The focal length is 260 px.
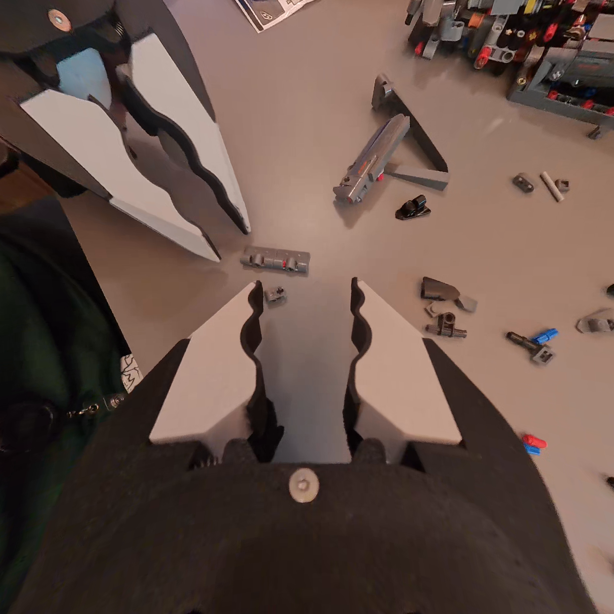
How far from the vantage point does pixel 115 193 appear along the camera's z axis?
5.02 inches

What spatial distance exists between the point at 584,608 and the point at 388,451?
0.036 m

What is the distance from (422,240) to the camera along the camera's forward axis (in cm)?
18.3

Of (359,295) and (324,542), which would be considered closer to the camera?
(324,542)

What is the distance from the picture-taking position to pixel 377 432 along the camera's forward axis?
69mm

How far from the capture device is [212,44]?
0.235 metres

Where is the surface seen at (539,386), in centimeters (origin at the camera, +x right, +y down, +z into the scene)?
(14.2, 4.8, 15.7)

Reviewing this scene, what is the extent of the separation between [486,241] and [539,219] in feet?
0.131

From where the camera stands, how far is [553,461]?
0.148m

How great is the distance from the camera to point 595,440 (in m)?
0.149

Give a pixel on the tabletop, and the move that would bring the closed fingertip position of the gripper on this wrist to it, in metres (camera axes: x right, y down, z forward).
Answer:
(315, 149), offset (0.006, -0.110, 0.052)

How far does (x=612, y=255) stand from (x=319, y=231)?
0.194 meters

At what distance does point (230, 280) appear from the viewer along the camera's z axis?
187 mm

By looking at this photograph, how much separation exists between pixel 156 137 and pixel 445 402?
279mm

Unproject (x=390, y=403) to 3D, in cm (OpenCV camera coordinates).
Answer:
(2.2, 2.6, 6.9)

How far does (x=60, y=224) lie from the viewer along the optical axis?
283 millimetres

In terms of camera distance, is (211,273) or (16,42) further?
(211,273)

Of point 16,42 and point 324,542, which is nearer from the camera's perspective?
point 324,542
